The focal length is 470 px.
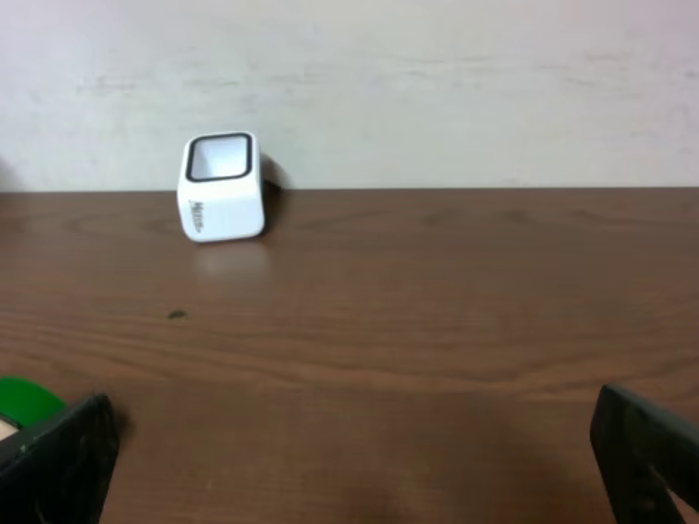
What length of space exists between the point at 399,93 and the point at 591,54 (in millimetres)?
207

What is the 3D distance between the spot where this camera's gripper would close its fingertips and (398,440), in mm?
208

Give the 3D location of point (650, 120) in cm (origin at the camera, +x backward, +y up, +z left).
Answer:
(-52.7, 15.9, -33.7)

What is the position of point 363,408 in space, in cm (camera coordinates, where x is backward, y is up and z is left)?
(-30.9, -9.6, -0.9)

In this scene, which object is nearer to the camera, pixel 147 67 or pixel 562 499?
pixel 562 499

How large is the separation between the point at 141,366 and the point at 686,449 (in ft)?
1.175

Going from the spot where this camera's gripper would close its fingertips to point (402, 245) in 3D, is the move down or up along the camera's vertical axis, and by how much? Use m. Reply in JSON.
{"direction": "up", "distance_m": 0.052}

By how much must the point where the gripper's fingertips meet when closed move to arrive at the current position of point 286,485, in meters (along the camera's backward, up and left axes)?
(-0.170, -0.091, 0.035)

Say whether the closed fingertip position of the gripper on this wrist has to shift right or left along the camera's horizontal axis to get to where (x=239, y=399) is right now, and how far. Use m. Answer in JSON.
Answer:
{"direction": "left", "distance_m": 0.074}

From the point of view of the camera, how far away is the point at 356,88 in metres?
0.552

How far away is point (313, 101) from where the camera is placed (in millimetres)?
565

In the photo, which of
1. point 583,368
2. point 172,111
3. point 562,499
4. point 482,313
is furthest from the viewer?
point 172,111

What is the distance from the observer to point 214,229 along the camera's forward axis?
0.502 meters

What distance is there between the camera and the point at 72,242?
1.773ft

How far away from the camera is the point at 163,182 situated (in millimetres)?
652

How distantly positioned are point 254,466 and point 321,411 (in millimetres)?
54

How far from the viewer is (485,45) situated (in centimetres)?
50.9

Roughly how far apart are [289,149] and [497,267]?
12.09 inches

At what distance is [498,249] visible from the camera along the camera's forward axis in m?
0.469

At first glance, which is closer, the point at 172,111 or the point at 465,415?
the point at 465,415

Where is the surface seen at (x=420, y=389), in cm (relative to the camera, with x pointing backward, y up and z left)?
(-32.0, -8.6, -4.8)

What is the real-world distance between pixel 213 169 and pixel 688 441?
1.658 feet

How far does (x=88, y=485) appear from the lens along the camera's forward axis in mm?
83

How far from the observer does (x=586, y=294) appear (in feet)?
1.303

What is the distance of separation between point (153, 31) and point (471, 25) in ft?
1.191

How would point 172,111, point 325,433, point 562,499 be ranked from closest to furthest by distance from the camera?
point 562,499, point 325,433, point 172,111

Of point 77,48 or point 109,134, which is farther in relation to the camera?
point 109,134
